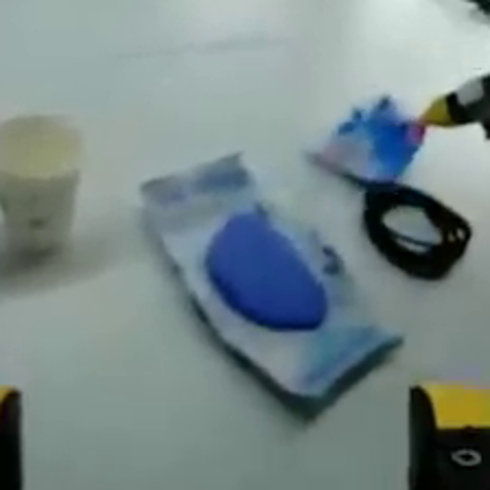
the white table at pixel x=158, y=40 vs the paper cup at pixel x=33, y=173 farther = white table
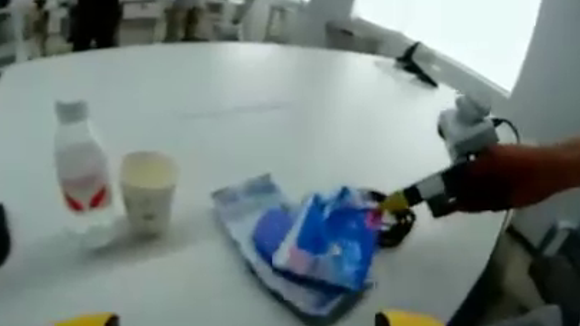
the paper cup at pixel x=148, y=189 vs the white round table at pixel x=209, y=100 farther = white round table
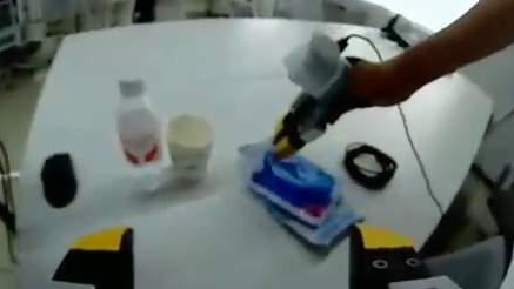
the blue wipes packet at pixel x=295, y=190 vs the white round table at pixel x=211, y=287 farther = blue wipes packet
